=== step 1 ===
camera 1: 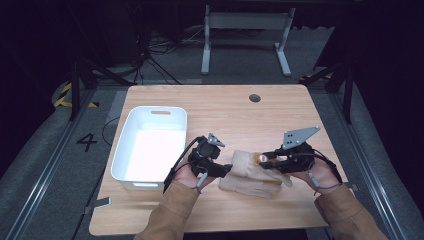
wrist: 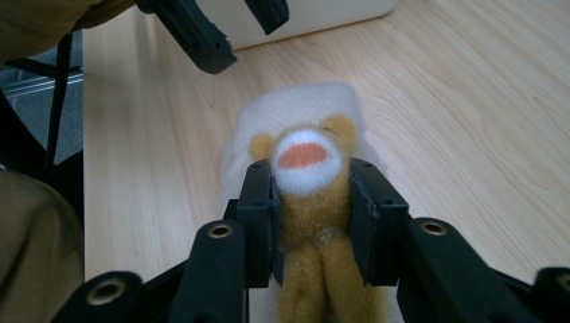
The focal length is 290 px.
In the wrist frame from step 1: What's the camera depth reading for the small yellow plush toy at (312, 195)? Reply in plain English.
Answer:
About 3.3 in from the camera.
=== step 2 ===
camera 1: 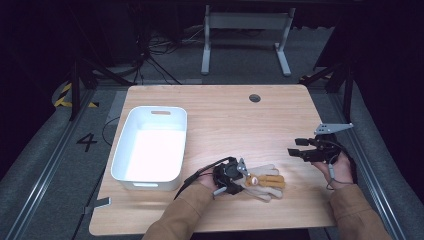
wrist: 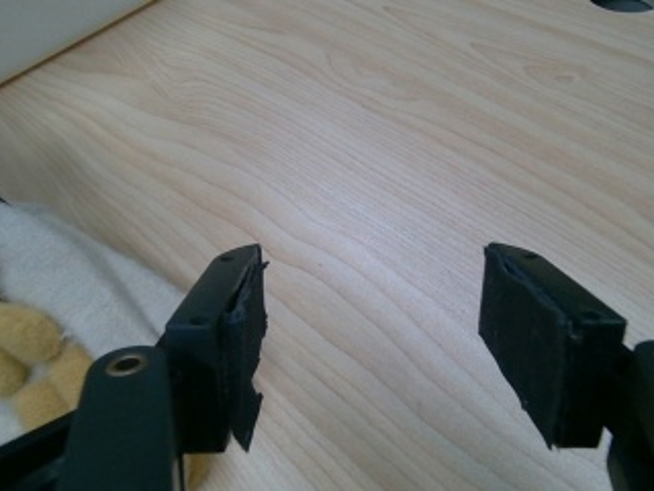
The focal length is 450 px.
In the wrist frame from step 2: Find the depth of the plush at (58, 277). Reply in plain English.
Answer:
The plush at (58, 277) sits about 7.5 in away.
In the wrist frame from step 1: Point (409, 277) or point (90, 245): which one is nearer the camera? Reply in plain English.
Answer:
I'd say point (409, 277).
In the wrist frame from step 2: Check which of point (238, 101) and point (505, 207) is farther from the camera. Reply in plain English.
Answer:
It would be point (238, 101).
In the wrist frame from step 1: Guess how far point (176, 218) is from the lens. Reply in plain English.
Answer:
Maybe 9.1 in.
